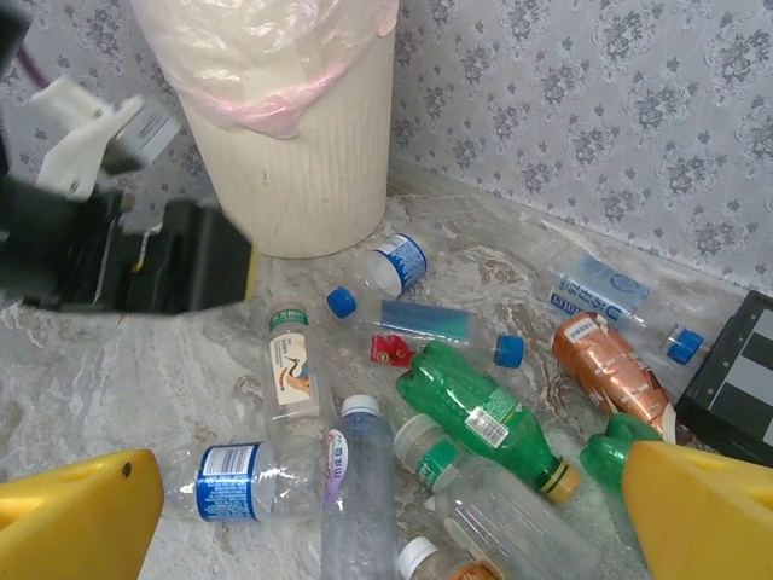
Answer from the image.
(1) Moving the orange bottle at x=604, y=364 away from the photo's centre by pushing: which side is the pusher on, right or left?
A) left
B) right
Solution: A
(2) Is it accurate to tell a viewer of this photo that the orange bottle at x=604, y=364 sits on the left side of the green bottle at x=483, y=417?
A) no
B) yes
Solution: A
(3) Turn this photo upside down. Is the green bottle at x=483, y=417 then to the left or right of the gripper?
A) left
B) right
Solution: A
